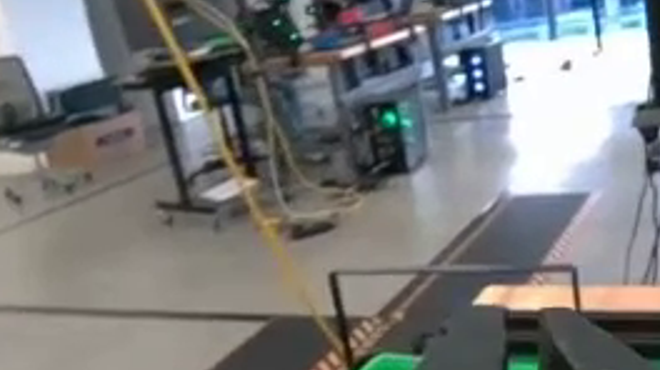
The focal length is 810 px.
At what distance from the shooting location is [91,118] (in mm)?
6154

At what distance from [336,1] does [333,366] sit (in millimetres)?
3148

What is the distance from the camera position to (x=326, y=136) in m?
5.586

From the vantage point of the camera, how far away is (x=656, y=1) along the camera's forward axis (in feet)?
3.776

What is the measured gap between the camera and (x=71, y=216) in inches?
231.81

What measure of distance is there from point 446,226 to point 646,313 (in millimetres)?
3247

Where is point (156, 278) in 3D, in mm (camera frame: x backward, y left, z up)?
(-4396, 880, -492)

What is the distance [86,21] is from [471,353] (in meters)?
6.524

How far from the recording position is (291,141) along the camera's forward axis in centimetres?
561.3

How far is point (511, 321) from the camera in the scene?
886 millimetres

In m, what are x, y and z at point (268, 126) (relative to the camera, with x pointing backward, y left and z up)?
(-5.474, 0.377, 0.383)

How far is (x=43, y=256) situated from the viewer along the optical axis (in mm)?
5273

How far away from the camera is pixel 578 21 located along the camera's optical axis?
5417 mm

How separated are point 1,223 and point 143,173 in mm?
1069

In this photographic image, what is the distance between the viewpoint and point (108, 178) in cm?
637.9

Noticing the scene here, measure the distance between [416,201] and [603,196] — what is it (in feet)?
3.564

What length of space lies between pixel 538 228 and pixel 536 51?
2.202m

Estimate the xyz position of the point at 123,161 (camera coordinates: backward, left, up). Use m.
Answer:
(-6.314, 1.490, 0.170)
